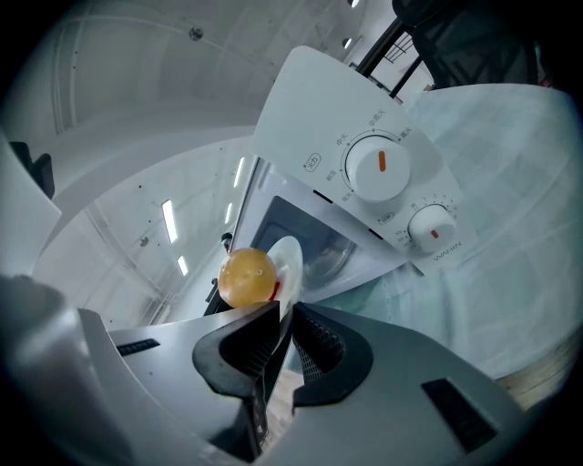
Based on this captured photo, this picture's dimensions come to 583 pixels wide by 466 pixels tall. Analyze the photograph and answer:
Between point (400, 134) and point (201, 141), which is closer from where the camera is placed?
point (400, 134)

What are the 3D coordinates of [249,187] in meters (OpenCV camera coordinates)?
(-0.047, -0.054, 0.153)

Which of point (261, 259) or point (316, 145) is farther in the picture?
point (261, 259)

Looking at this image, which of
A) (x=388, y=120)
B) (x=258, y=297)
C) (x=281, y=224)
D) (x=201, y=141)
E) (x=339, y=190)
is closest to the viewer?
(x=388, y=120)

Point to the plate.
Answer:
(286, 267)

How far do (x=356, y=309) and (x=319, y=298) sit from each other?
0.107m

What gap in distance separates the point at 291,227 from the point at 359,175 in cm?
47.4

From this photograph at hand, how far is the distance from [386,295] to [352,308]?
0.079 meters

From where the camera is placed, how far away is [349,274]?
0.788 feet

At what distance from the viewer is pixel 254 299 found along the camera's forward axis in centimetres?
13.1

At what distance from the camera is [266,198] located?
161 millimetres

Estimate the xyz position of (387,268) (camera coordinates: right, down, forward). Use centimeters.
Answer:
(15.8, 5.8, 19.1)

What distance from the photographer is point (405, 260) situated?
0.168m

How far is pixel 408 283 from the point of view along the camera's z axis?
16.2 cm

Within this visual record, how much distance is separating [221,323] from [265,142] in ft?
0.395

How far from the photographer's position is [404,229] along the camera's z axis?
10.6cm

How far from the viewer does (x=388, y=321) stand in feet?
0.523

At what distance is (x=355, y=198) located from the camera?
10.2cm
